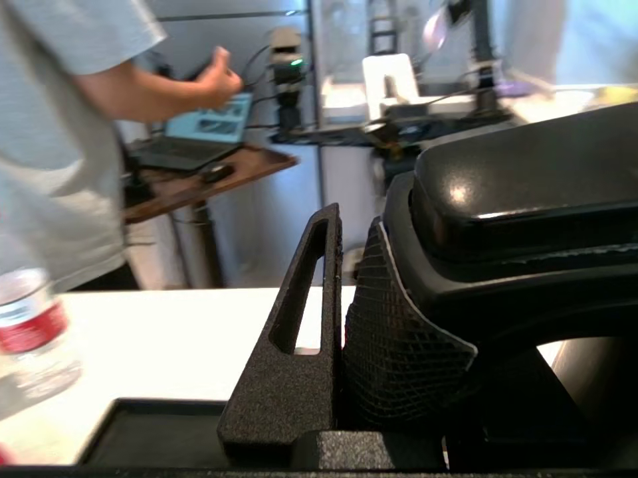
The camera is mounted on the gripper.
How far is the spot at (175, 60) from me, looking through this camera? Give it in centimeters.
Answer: Roughly 138.4 centimeters from the viewpoint.
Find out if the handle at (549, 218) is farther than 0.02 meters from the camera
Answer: Yep.
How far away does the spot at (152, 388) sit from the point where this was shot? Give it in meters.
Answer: Approximately 0.465 meters.
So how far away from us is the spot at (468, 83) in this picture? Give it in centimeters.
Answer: About 140.0 centimeters from the camera.
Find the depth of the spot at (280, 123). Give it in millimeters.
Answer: That's 1359 millimeters.
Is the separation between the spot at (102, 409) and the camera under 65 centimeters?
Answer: Yep.
